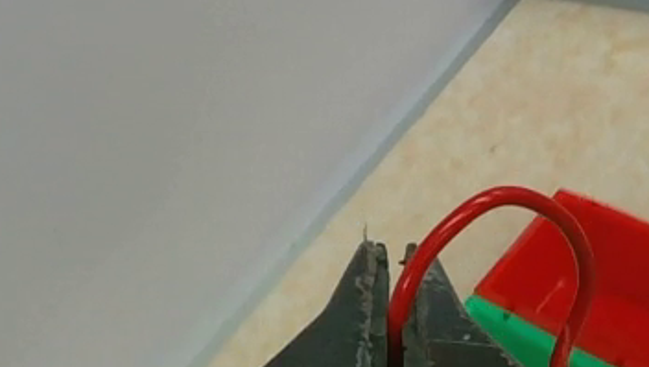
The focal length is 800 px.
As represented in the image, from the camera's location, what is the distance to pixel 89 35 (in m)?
0.608

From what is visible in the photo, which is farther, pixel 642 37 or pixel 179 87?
pixel 642 37

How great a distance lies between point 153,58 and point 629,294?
1.410 ft

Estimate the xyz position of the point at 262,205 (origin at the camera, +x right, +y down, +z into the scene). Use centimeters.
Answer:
(-5.8, 2.1, 79.0)

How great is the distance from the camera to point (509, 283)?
60.9 cm

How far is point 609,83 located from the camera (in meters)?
0.809

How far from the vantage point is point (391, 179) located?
32.40 inches

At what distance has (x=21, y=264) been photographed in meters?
0.624

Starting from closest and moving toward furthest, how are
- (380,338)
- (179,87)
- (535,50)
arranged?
(380,338)
(179,87)
(535,50)

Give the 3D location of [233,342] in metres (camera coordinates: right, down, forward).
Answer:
(-0.082, 0.146, 0.751)

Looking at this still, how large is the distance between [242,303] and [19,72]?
30.9 cm

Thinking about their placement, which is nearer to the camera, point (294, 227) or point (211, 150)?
point (211, 150)

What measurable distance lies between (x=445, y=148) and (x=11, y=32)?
434mm

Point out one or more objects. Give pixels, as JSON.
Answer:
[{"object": "cable", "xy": [526, 203]}]

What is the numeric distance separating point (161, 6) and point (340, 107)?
243mm

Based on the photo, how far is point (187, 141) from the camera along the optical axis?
70.3cm

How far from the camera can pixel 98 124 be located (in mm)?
637

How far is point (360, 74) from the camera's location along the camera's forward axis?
838 mm
